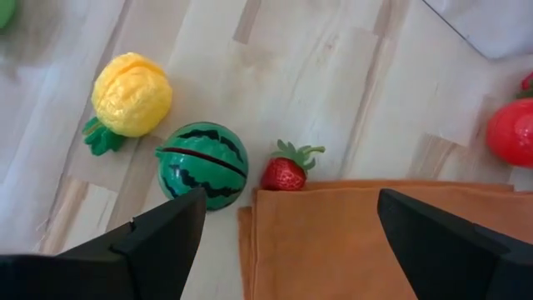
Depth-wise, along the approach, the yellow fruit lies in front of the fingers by 8.2 centimetres.
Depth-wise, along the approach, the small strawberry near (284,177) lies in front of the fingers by 8.0 centimetres.
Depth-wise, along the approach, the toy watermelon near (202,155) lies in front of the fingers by 5.9 centimetres.
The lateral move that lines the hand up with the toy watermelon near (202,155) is 5.1 centimetres to the left.
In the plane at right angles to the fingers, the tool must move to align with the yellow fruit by 10.0 centimetres to the left and 3.2 centimetres up.
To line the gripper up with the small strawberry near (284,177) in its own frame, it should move 0.1 centimetres to the right and 2.9 centimetres down.
